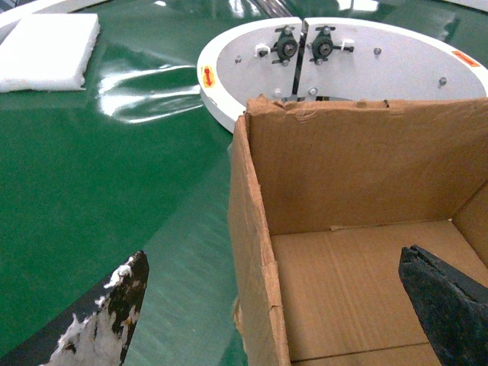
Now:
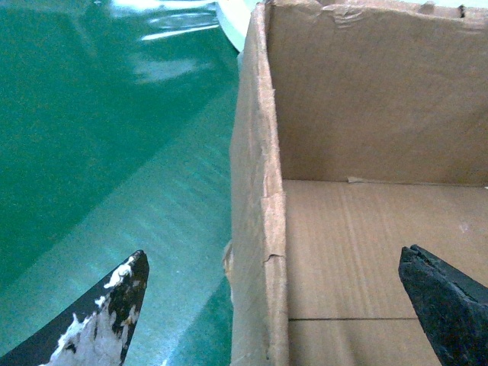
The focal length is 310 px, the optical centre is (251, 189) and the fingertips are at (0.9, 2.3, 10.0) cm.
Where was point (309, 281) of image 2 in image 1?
[309, 324]
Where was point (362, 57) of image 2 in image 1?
[322, 140]
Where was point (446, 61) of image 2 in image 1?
[385, 135]
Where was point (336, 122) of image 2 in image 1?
[312, 186]
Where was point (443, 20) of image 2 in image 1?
[374, 111]
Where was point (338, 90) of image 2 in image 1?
[309, 163]
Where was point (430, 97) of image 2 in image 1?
[381, 159]
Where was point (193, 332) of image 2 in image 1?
out of view
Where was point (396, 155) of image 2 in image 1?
[366, 204]
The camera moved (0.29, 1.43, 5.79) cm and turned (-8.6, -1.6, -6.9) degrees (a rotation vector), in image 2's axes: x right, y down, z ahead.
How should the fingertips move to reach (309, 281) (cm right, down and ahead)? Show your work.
Match in image 1: (309, 324)
Lens distortion: small
Corrected for the turn = (309, 324) rotated by (8.6, 1.6, 6.9) degrees = (302, 278)
Shift in x = 302 - 309 = -7 px, too small to triangulate
Estimated depth ≈ 28.6 cm
Right of the camera = (x - centre x) × depth / focal length = (309 - 251) × 28.6 / 310 = 5.4 cm
Down from the camera = (y - centre y) × depth / focal length = (281 - 189) × 28.6 / 310 = 8.5 cm
Offset = (right, down, depth) - fingertips = (5.4, 8.5, 28.6) - (0.9, 2.3, 10.0) = (4.5, 6.2, 18.6) cm
Is that point where the fingertips would close? no
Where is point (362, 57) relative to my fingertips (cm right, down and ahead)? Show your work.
Match in image 1: (322, 140)
Lens distortion: small
Corrected for the turn = (322, 140) rotated by (8.6, 1.6, 6.9) degrees = (342, 100)
Shift in y = 100 - 57 = 43 px
Pixels from centre = 100 - 189 = -89 px
Depth = (focal length × move down - pixels from centre × move ahead) / shift = (310 × 1.43 - (-89) × 5.79) / 43 = (443.3 - (-515.31)) / 43 = 958.61 / 43 = 22.3 cm
Right of the camera = (x - centre x) × depth / focal length = (362 - 251) × 22.3 / 310 = 8.0 cm
Down from the camera = (y - centre y) × depth / focal length = (57 - 189) × 22.3 / 310 = -9.5 cm
Offset = (right, down, depth) - fingertips = (8.0, -9.5, 22.3) - (0.9, 2.3, 10.0) = (7.1, -11.8, 12.3) cm
Is that point where the fingertips would close? no
